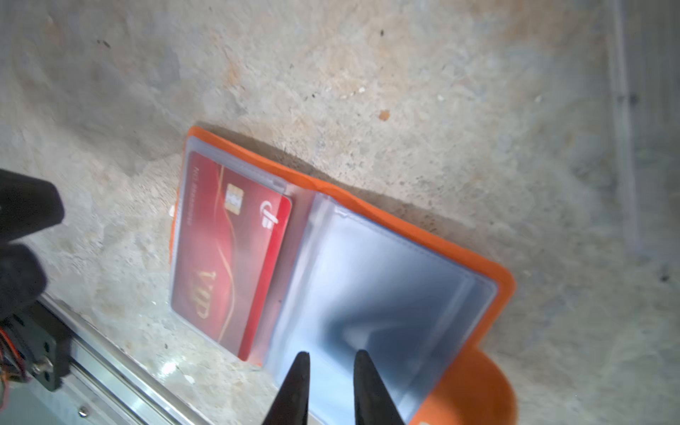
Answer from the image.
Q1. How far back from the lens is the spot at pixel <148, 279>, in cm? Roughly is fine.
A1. 15 centimeters

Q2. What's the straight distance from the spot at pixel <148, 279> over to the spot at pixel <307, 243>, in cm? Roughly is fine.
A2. 12 centimeters

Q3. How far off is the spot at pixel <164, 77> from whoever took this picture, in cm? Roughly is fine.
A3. 11 centimeters

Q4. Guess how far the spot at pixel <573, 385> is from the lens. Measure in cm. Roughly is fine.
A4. 9 centimeters

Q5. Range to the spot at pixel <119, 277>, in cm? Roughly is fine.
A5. 16 centimeters

